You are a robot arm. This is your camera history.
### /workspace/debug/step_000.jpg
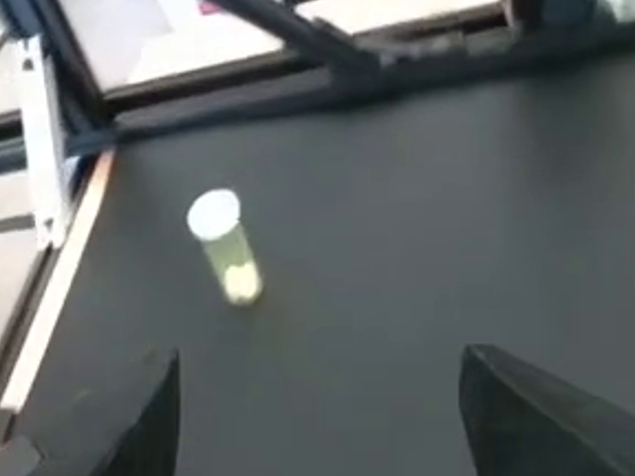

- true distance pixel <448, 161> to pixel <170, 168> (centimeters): 20.2
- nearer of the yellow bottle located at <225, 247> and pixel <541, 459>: pixel <541, 459>
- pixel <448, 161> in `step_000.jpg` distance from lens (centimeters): 45.0
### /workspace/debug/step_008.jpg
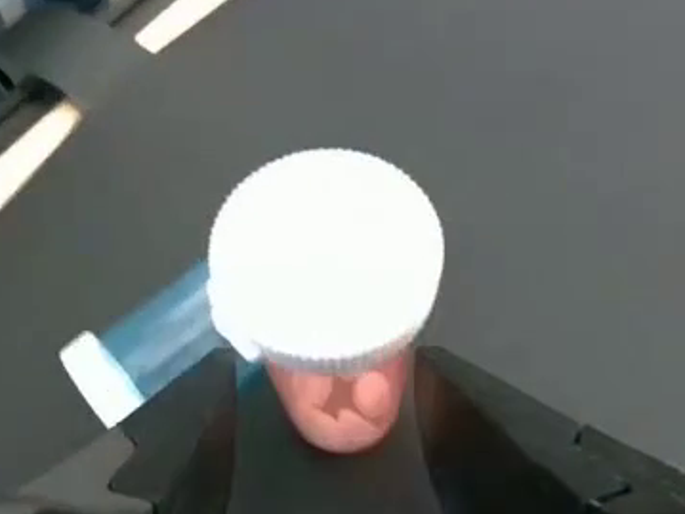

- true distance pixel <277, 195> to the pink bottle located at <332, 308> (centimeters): 1.4
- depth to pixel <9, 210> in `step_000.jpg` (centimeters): 215.8
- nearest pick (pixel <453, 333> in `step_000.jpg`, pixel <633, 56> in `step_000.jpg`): pixel <453, 333> in `step_000.jpg`
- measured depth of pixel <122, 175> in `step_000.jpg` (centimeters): 53.0
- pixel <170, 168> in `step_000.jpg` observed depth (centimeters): 52.1
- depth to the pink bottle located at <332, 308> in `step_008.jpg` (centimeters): 6.4
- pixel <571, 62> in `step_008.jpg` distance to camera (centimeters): 16.3
